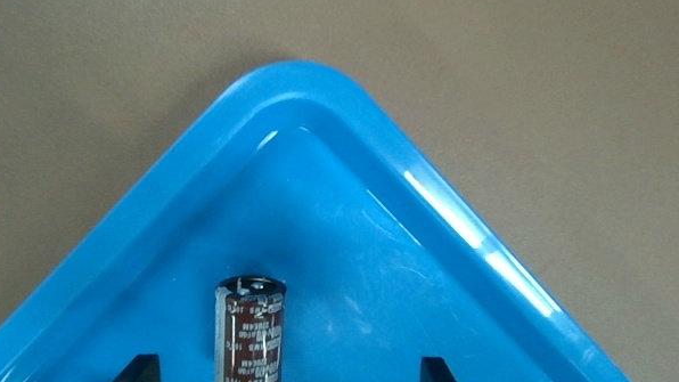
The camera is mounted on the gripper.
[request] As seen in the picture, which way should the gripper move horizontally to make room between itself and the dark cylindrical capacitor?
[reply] Right
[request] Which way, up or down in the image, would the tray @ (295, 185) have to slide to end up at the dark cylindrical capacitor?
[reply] Down
